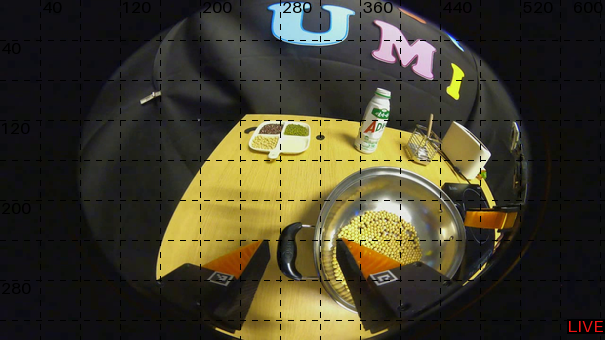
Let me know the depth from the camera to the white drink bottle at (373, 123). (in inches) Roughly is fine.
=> 12 inches
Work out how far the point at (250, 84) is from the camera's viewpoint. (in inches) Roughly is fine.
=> 18 inches
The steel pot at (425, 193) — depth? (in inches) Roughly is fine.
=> 8 inches
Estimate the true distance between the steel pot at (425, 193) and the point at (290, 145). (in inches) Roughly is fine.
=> 13 inches
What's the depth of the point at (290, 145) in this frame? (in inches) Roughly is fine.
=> 14 inches
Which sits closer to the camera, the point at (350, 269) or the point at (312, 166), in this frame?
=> the point at (350, 269)
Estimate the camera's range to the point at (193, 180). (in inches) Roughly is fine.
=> 11 inches
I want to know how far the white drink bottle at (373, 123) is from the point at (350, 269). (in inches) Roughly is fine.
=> 14 inches
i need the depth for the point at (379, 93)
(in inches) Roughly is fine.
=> 11 inches
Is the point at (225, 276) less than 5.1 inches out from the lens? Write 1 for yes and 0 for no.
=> 1
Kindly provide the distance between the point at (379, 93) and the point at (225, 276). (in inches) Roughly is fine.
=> 16 inches
